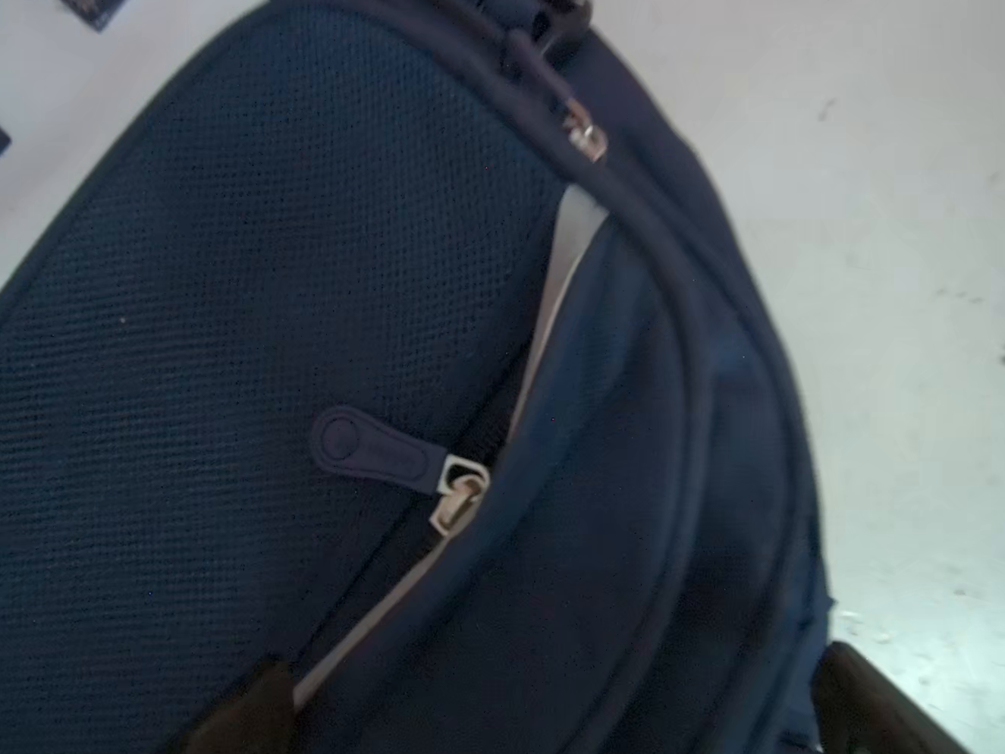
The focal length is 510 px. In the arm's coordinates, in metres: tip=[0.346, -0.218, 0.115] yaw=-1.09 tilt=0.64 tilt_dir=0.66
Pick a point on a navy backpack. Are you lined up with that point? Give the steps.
Navy backpack: at (360, 420)
Spot straight below the gripper: (569, 583)
Error right in the picture: about -0.039 m
Error up in the picture: about 0.049 m
Picture right, in the arm's axes = (cos(yaw), sin(yaw)) = (cos(-1.09), sin(-1.09)) = (0.462, -0.887)
Picture up, in the arm's axes = (-sin(yaw), cos(yaw)) = (0.887, 0.462)
Move = error right * picture right + error up * picture up = -0.039 * (0.462, -0.887) + 0.049 * (0.887, 0.462) = (0.025, 0.057) m
Goal = tip + move = (0.346, -0.218) + (0.025, 0.057) = (0.371, -0.161) m
Distance to move = sqrt(0.025^2 + 0.057^2) = 0.062 m
Lined up (within 0.02 m)? 0.062 >= 0.02, so no
